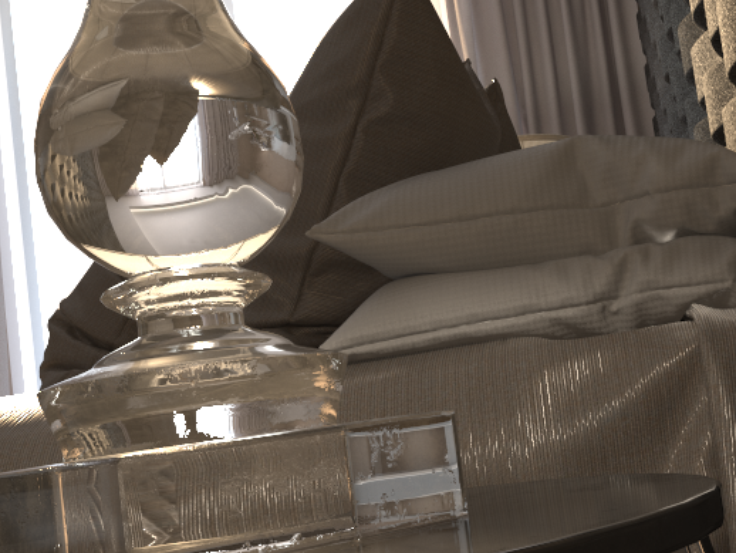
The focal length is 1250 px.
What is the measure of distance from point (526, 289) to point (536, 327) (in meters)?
0.04

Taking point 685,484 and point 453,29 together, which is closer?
point 685,484

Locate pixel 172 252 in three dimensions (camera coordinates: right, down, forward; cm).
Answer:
(-9, -1, 59)

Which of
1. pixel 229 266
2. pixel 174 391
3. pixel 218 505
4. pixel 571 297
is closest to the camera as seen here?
pixel 218 505

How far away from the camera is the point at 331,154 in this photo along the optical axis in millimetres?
1615

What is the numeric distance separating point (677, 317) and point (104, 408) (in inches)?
31.0

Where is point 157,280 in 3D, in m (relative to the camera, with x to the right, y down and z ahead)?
(-0.09, 0.00, 0.58)

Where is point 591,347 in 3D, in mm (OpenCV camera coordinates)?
(212, 68, 1173)

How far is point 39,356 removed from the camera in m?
4.72

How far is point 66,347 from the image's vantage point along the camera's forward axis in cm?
196

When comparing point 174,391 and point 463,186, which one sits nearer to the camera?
point 174,391

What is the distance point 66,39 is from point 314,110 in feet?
11.4

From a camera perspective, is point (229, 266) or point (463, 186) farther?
point (463, 186)

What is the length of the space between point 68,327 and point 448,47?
762 mm

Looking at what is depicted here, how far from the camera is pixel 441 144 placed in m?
1.65

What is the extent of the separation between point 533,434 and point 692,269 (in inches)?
9.2

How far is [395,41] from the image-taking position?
158cm

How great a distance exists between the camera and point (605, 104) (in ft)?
15.2

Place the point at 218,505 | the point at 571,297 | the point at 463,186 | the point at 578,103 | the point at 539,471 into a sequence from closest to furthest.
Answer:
the point at 218,505 < the point at 539,471 < the point at 571,297 < the point at 463,186 < the point at 578,103

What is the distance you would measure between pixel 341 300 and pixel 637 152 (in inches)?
19.3

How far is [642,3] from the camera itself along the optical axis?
12.8 feet

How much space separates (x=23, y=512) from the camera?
0.56 meters

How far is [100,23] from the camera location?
0.60 meters
